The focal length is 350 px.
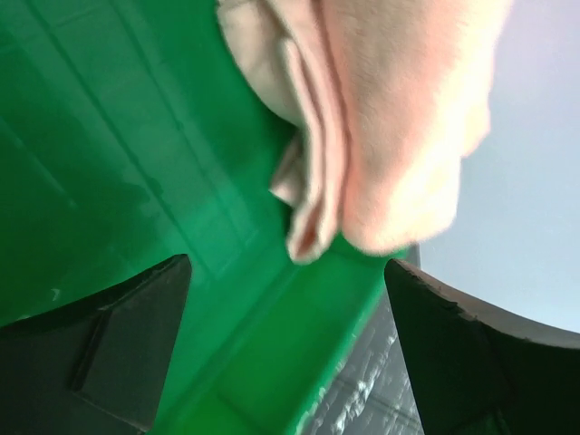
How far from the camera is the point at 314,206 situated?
0.658 feet

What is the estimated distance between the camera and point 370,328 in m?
0.413

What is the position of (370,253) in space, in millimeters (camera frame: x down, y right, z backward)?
(23, 55, -245)

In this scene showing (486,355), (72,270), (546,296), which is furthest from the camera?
(546,296)

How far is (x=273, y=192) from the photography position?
0.213m

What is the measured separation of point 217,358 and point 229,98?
148mm

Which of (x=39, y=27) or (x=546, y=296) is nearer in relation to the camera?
(x=39, y=27)

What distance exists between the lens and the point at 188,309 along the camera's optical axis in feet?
0.612

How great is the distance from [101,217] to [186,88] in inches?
2.61

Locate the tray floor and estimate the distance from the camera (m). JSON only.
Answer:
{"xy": [118, 145], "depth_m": 0.138}

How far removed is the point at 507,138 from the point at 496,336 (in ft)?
1.033

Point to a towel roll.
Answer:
[399, 118]

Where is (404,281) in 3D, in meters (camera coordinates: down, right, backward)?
(0.022, 0.041, -0.128)

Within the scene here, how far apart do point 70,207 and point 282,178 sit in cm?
11.3

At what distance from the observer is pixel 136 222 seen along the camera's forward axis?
152 mm

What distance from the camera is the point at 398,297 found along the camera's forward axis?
0.445 feet

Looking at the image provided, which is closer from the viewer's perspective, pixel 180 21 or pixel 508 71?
pixel 180 21

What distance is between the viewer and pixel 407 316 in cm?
12.4

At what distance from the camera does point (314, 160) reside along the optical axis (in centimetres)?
17.4
